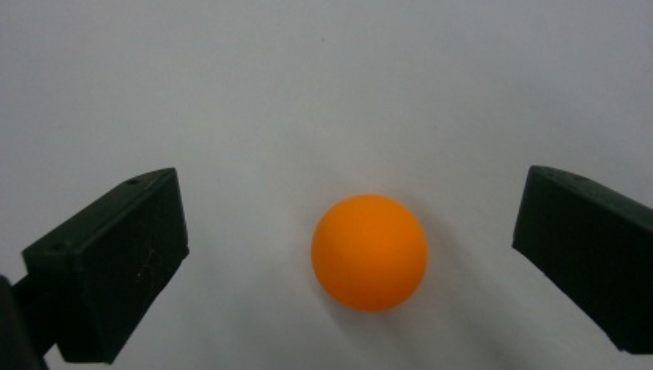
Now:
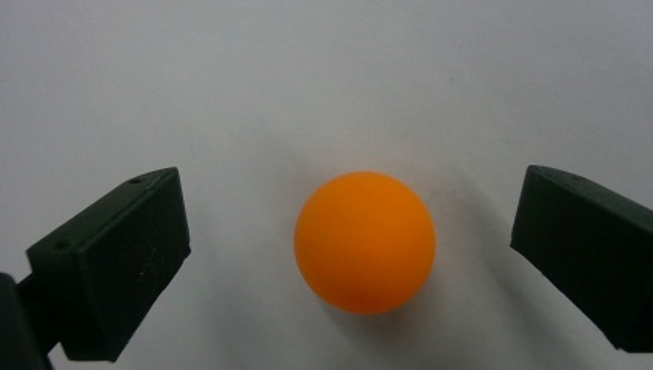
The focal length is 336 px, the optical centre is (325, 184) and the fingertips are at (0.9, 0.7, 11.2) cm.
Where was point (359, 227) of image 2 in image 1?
[366, 237]
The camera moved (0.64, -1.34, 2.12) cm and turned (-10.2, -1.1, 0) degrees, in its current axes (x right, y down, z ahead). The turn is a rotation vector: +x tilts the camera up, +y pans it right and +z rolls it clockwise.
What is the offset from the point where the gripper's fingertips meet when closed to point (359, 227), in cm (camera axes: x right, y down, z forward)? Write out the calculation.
In image 1: (366, 237)
Lens distortion: small
Without the rotation = (366, 237) rotated by (10.2, 1.1, 0) degrees = (372, 177)
Parallax in y = 177 - 227 = -50 px
Pixels from centre = 177 - 184 = -7 px
Depth = (focal length · move down - pixels from centre · move ahead) / parallax = (336 · (-1.34) - (-7) · 2.12) / (-50) = (-450.24 - (-14.84)) / (-50) = -435.4 / (-50) = 8.7 cm
Right of the camera = (x - centre x) · depth / focal length = (359 - 325) · 8.7 / 336 = 0.9 cm
Down from the camera = (y - centre y) · depth / focal length = (227 - 184) · 8.7 / 336 = 1.1 cm
Offset = (right, down, depth) - fingertips = (0.9, 1.1, 8.7) - (0.9, 0.7, 11.2) = (0.0, 0.4, -2.5) cm
Between the fingers? maybe
